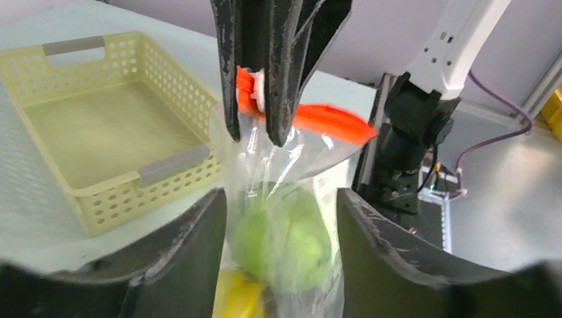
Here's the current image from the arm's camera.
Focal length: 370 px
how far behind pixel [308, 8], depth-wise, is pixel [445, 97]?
Depth difference is 30.2 cm.
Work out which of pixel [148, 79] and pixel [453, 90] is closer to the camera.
Should be pixel [453, 90].
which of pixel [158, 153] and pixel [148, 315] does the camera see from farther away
pixel [158, 153]
